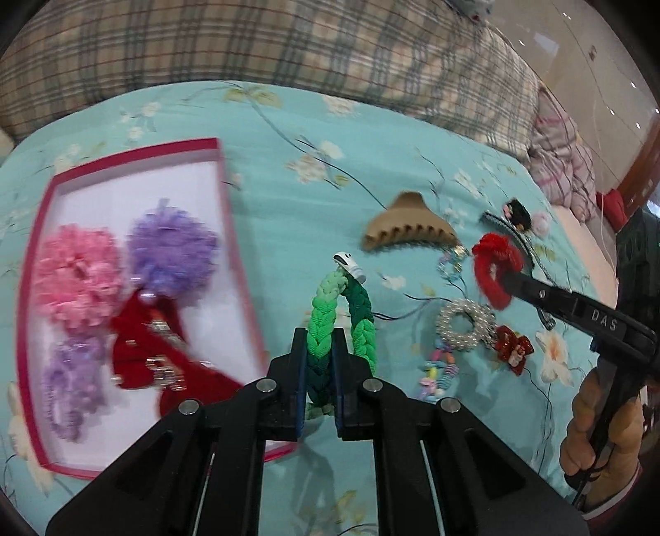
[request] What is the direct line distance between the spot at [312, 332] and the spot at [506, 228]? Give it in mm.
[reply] 350 millimeters.
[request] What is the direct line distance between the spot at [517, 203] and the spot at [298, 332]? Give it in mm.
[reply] 448 millimeters.
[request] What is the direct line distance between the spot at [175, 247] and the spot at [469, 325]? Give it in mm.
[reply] 275 millimeters.
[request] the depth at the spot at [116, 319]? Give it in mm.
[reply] 134 millimeters.
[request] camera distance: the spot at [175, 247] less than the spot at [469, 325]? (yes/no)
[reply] Yes.
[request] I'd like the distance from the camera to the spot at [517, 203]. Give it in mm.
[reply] 333 millimeters.
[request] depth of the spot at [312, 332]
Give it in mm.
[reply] 109 millimeters.
